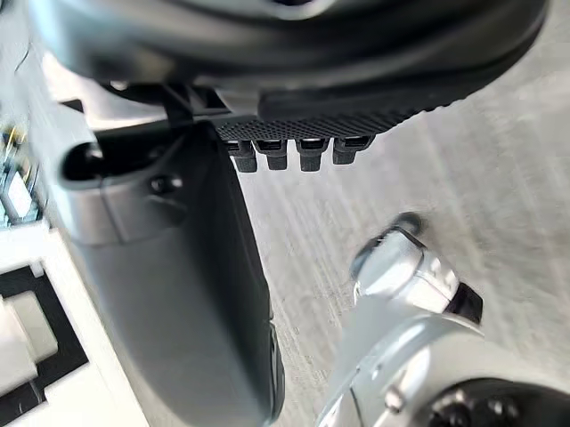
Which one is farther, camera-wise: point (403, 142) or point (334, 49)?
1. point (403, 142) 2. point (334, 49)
1
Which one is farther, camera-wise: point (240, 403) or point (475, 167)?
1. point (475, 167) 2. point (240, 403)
1
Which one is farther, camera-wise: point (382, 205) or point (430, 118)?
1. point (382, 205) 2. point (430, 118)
1
